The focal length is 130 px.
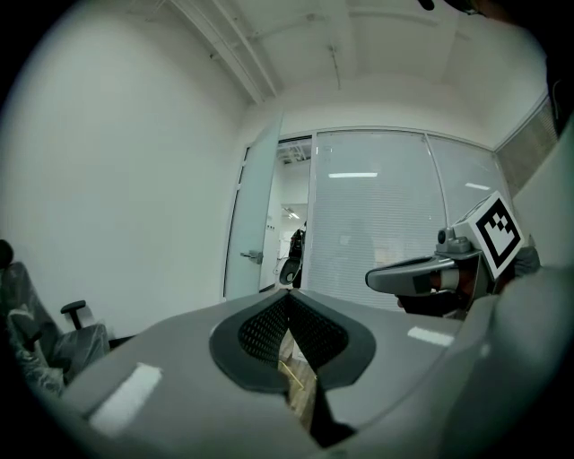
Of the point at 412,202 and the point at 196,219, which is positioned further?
the point at 196,219

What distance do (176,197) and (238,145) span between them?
3.511 ft

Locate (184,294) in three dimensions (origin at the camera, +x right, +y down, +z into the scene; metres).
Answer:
(-0.994, 0.643, 1.035)

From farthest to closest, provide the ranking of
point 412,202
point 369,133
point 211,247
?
1. point 211,247
2. point 369,133
3. point 412,202

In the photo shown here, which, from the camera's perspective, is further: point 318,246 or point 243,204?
point 243,204

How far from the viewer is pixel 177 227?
3.292 ft

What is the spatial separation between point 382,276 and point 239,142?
80.44 inches

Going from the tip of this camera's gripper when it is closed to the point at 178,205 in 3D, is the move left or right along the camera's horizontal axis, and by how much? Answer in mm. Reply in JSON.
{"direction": "left", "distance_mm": 978}

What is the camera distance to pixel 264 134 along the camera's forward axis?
120.0cm

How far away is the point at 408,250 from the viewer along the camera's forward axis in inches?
31.72

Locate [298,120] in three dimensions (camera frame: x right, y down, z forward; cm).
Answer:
(11.9, -124.3, 132.6)

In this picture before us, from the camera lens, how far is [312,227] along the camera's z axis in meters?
1.09

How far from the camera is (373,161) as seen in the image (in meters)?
0.99

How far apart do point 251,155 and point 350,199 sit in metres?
1.22

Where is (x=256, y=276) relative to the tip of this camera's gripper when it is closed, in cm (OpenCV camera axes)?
(-18.1, 22.1, 61.1)

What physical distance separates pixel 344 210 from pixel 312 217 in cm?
26.7

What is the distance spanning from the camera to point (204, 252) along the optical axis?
127.5 cm

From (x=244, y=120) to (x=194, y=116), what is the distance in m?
0.88

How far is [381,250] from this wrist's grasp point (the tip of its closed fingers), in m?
1.04

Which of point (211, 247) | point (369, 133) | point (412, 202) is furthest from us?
point (211, 247)

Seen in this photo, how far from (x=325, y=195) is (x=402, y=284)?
1058mm

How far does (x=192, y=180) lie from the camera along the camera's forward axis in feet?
3.65

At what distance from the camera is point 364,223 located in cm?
95.5

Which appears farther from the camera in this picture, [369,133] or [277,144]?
[369,133]

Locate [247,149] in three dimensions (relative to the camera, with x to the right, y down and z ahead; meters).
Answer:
(-0.512, -1.009, 1.559)

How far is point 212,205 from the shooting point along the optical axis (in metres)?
1.35

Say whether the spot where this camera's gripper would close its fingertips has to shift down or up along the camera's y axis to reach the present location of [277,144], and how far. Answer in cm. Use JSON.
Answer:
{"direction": "up", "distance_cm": 62.2}
